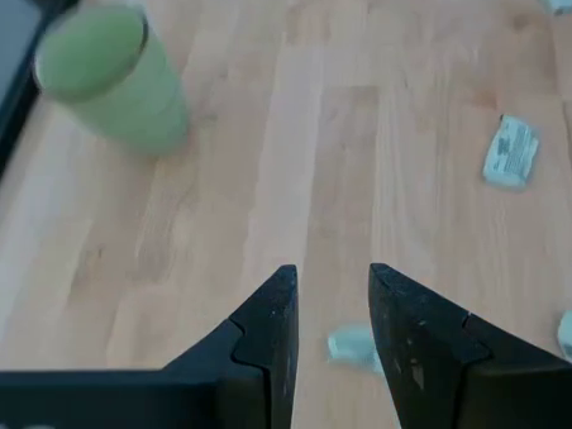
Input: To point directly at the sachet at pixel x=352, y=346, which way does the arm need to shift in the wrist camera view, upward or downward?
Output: Down.
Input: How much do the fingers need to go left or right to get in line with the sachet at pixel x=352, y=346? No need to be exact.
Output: Right 0.03 meters.
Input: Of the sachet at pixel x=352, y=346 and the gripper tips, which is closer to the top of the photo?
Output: The gripper tips.
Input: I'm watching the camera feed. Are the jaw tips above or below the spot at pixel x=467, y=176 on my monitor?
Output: Below.
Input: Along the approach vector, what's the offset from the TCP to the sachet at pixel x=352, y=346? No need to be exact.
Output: ~0.13 meters.
